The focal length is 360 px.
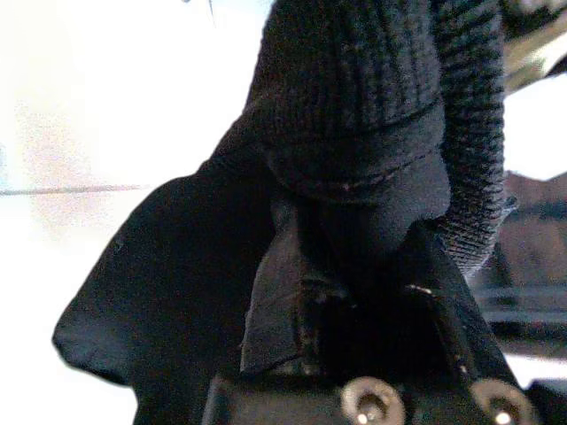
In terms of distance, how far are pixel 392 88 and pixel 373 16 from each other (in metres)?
0.011

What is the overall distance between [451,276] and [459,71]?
3.6 centimetres

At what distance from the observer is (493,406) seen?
2.12 inches

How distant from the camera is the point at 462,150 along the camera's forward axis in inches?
2.67

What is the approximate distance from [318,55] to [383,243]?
3.4cm

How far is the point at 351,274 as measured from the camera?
0.066 metres

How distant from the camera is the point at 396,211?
6.1 centimetres

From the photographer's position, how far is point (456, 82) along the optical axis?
0.203 ft

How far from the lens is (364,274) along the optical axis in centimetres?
6.6

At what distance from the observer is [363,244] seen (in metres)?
0.063

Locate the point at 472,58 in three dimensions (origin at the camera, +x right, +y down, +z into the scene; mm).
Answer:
(32, -25, 60)

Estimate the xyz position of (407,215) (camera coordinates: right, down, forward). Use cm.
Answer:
(2.2, 0.1, 6.3)

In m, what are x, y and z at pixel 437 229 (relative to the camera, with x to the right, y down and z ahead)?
(0.035, 0.005, 0.081)

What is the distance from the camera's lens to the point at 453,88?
2.46 inches

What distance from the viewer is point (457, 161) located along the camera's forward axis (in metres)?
0.070

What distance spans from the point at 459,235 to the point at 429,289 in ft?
0.106
